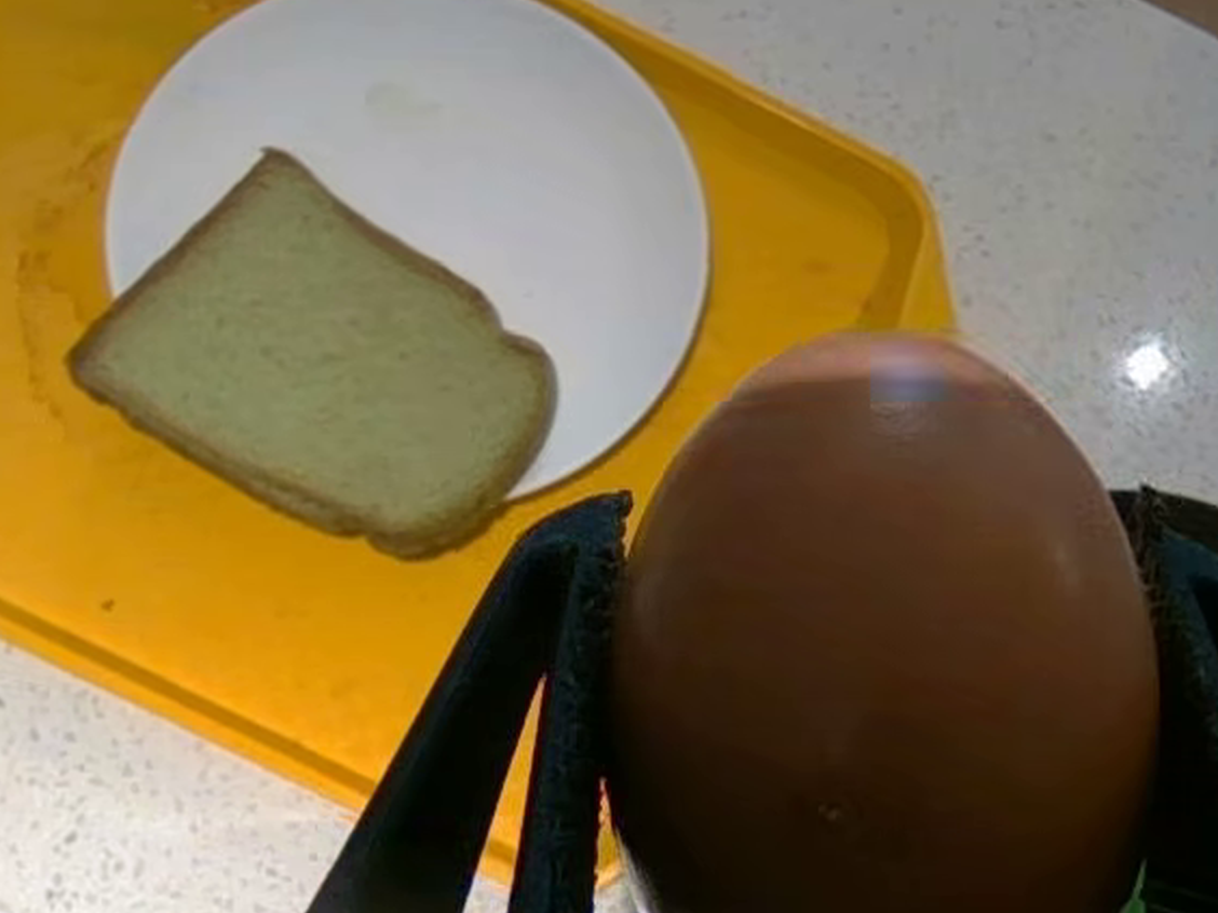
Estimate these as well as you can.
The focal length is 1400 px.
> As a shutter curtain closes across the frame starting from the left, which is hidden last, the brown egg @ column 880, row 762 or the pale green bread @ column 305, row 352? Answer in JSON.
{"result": "the brown egg"}
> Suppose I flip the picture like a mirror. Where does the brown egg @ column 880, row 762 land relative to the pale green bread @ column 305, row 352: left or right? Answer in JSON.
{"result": "left"}
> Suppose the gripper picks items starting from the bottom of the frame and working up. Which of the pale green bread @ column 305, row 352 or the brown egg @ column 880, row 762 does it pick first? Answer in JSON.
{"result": "the brown egg"}
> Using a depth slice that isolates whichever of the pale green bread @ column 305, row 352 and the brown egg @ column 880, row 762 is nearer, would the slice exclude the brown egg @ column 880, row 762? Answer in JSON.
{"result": "no"}
